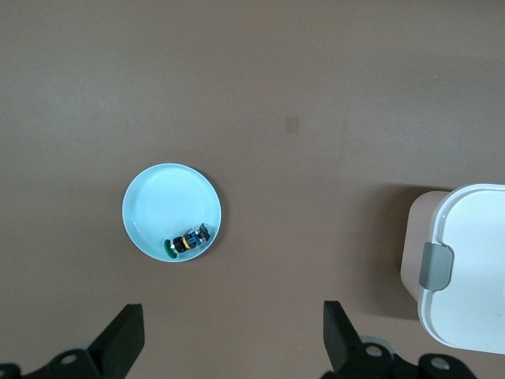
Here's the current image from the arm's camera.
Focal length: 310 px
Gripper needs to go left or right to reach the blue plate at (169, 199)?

Left.

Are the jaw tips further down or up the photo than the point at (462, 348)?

Up.

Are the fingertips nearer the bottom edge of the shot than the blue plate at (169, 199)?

Yes.

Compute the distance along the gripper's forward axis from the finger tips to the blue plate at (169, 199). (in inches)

16.3 in.

